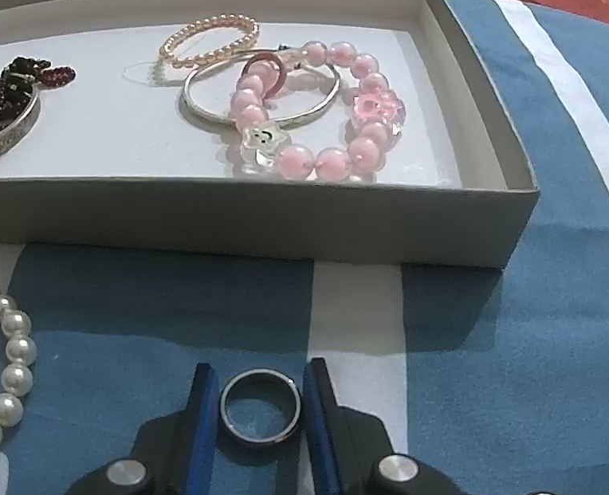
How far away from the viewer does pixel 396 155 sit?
0.613 feet

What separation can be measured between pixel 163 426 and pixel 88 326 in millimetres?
58

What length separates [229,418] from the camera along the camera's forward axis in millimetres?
119

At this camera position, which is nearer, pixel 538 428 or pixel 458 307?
pixel 538 428

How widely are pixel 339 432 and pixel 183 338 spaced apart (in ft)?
0.199

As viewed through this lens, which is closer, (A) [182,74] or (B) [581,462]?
(B) [581,462]

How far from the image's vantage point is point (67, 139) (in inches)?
7.64

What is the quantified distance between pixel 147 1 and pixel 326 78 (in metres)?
0.139

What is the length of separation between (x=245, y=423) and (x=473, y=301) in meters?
0.078

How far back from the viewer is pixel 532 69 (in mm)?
250

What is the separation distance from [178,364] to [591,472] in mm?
121

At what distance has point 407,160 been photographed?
18.6 centimetres

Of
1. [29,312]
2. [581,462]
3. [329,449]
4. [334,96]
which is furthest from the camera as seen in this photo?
[334,96]

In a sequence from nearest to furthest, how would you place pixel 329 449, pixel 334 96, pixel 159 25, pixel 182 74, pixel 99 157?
1. pixel 329 449
2. pixel 99 157
3. pixel 334 96
4. pixel 182 74
5. pixel 159 25

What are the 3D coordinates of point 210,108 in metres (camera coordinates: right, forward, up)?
(-0.040, 0.206, 0.061)

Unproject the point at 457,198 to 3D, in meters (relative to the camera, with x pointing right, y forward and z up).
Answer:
(0.041, 0.127, 0.013)

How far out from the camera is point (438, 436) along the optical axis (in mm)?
118

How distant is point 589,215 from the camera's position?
0.566 feet

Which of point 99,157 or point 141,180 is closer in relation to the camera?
point 141,180

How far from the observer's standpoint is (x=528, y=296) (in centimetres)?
14.7

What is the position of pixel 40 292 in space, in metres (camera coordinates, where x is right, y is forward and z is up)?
(-0.085, 0.141, -0.014)

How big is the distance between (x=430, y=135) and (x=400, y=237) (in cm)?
7.5

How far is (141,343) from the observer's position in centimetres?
13.2
